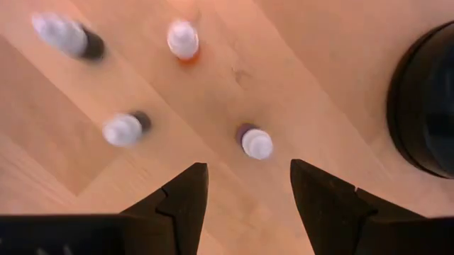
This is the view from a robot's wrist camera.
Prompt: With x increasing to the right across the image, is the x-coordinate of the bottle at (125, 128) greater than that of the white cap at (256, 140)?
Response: no

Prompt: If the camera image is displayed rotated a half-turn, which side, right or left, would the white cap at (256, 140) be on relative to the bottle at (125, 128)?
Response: left

